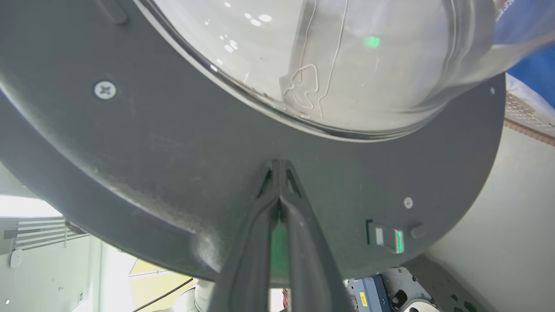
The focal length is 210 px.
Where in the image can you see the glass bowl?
(347, 65)

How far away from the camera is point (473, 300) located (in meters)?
0.380
